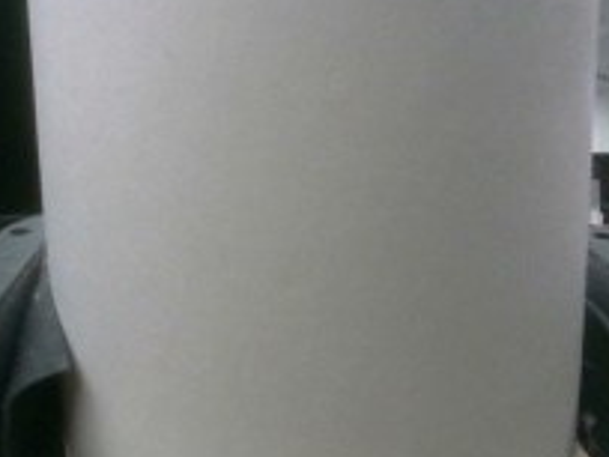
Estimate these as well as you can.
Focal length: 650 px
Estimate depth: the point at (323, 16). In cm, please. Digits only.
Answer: 5.4
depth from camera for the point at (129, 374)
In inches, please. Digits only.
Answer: 2.6
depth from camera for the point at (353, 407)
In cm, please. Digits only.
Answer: 6.2
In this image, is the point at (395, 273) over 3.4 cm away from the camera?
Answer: yes
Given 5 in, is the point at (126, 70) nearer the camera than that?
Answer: yes
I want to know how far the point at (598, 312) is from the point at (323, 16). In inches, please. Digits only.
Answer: 2.2
